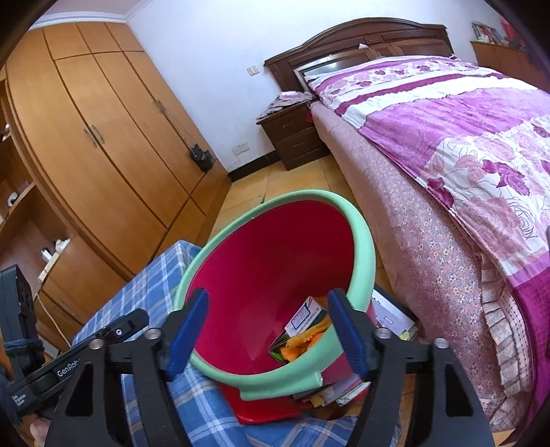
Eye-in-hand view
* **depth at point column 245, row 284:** 352 millimeters
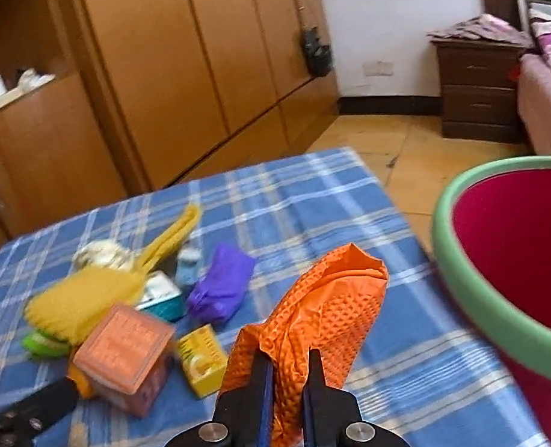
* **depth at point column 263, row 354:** 106 millimeters
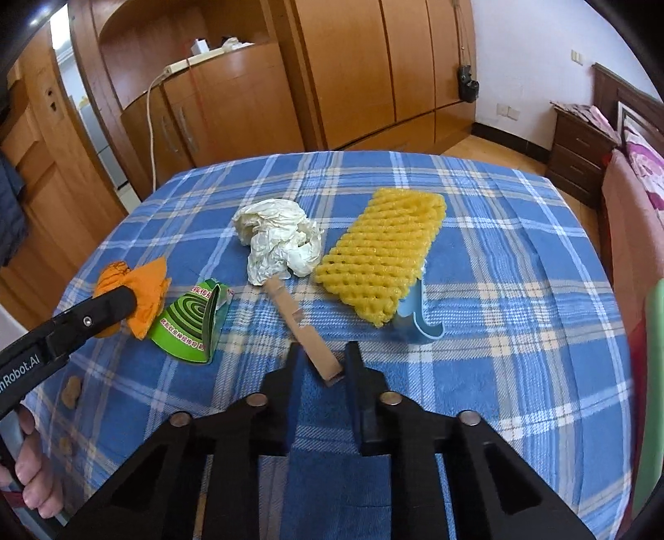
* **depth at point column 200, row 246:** 208 millimeters
